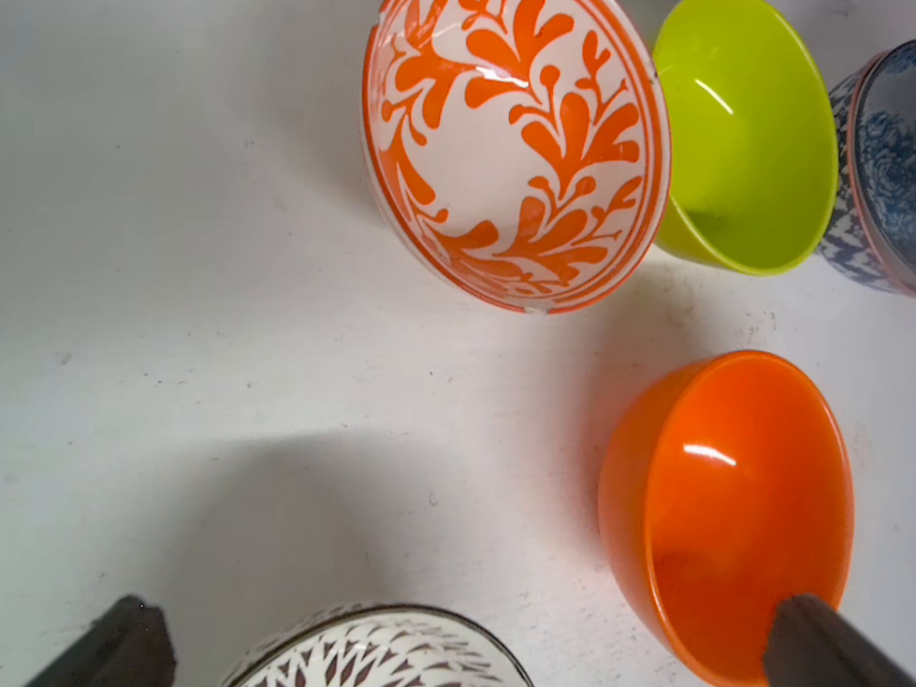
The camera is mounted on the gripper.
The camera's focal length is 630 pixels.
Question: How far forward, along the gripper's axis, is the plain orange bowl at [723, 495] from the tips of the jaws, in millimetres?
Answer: 141

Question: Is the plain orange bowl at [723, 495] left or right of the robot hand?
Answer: right

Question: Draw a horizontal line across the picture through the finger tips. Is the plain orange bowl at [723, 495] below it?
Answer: no

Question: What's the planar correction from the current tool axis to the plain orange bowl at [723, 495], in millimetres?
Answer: right by 109 and down by 118

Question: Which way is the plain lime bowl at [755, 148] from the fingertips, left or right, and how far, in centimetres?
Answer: right by 13.4

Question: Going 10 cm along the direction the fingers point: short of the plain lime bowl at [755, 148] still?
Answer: yes

